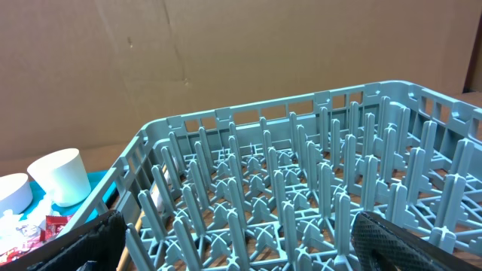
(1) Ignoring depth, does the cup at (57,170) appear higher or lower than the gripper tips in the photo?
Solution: higher
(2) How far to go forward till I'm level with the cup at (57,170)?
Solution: around 25.2 cm
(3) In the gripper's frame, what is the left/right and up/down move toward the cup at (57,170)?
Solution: left: 29.0 cm, down: 14.0 cm
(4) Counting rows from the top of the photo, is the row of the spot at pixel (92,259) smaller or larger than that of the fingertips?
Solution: larger
